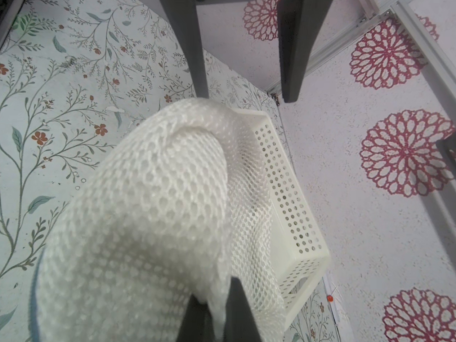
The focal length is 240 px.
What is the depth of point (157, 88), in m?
0.481
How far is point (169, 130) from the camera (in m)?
0.092
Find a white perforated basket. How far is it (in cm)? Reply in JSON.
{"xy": [300, 257], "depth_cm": 55.2}
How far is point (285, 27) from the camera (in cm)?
15.3
